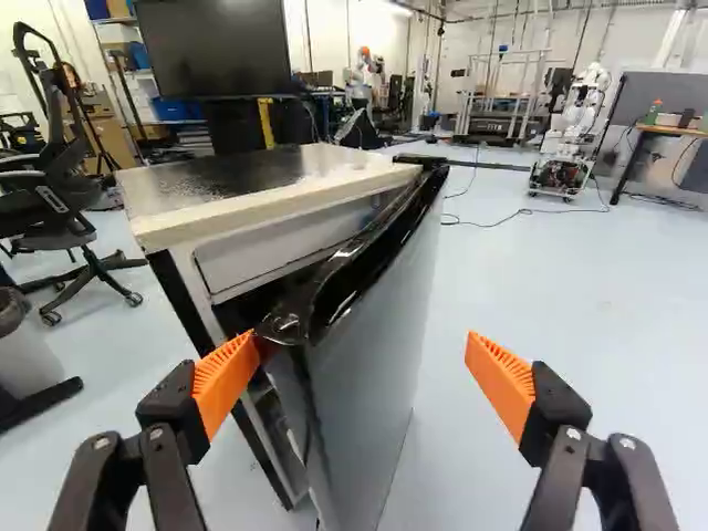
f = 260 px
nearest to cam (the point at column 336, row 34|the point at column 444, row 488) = The point at column 444, row 488
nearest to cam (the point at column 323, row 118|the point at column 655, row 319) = The point at column 655, row 319
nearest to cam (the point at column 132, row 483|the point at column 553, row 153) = The point at column 132, row 483
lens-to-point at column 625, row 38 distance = 553 cm
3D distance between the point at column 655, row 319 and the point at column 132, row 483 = 200 cm
